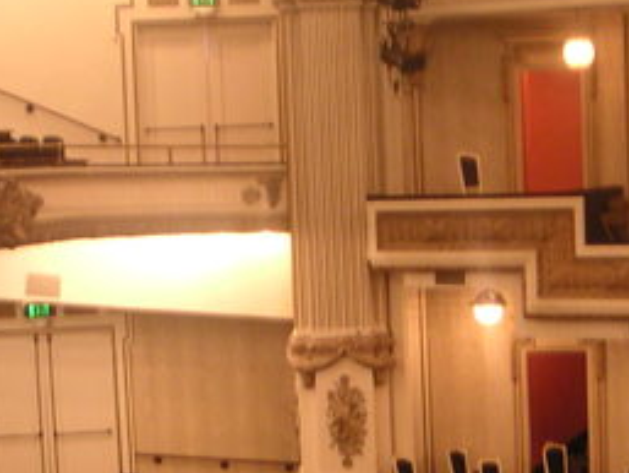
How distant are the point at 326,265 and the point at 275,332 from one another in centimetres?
263

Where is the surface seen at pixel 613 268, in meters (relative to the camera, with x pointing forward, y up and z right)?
(11.84, -0.25, 2.37)

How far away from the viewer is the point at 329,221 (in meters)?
13.0

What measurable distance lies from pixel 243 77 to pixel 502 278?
13.5 feet

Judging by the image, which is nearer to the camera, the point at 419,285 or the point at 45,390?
the point at 419,285

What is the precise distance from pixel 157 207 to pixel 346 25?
234 cm

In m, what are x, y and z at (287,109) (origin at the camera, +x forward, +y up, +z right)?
(13.74, 1.15, -0.24)

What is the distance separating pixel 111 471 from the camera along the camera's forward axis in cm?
1628

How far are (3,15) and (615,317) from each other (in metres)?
7.28

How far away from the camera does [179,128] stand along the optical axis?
15.3 meters

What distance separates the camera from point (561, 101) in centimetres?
1381

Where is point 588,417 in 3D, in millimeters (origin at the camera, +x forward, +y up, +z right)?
(13695, -1666, 2522)

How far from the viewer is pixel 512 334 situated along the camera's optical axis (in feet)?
45.1

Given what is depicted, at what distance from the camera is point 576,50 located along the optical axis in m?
12.4

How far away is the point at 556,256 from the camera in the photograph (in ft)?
39.5

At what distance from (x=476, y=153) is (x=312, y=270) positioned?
6.63 ft

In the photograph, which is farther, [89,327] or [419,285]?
[89,327]

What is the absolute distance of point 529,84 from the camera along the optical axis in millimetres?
13819

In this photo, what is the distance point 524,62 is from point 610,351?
2.74 m

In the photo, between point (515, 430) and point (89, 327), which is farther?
point (89, 327)

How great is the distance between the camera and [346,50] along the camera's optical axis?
42.6 ft
